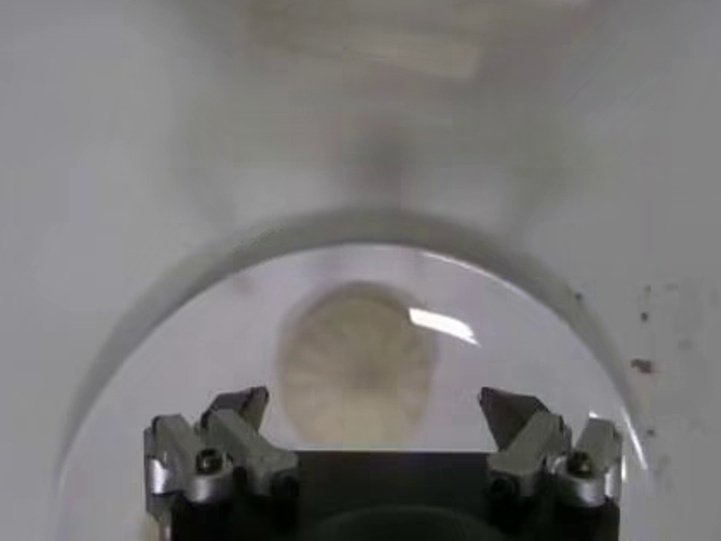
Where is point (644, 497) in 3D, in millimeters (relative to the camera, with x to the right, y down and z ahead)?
(161, 129, 320)

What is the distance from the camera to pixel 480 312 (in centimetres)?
29.7

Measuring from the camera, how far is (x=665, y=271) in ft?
1.084

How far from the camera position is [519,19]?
1.074 feet

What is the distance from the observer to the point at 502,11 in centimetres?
32.6

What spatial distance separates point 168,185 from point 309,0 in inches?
5.12

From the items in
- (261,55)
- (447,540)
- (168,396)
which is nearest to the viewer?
(447,540)

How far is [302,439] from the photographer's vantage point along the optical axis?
28.9 cm

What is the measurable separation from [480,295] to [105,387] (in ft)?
0.630

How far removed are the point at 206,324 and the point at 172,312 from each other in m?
0.031

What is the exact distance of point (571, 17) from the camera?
0.331 metres

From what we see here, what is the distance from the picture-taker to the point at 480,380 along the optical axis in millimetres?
301

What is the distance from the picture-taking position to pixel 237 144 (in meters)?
0.303

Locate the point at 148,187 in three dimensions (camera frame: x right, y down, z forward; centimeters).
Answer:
(-11.4, -4.4, 29.6)

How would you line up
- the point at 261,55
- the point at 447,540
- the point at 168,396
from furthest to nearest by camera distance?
the point at 261,55
the point at 168,396
the point at 447,540

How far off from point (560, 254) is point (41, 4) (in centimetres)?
31.7

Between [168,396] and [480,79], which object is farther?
[480,79]

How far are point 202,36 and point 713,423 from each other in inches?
14.34

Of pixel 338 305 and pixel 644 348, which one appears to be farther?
pixel 644 348

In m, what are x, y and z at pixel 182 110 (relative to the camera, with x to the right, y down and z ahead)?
(-0.097, -0.087, 0.301)

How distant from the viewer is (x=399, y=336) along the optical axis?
294mm

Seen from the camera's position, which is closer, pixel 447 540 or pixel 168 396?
pixel 447 540

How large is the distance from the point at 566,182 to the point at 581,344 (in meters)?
0.093
